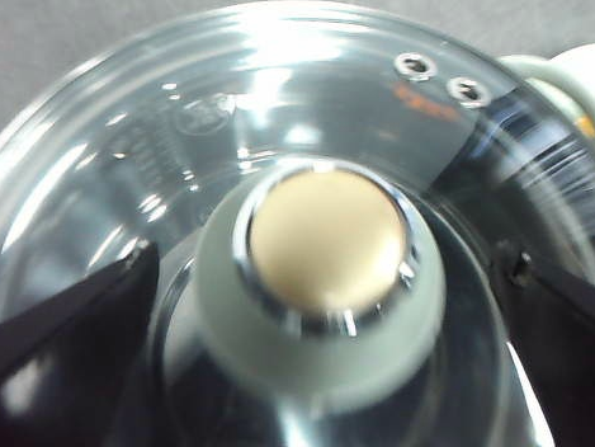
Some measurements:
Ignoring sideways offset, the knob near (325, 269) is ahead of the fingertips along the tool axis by 0.006 m.
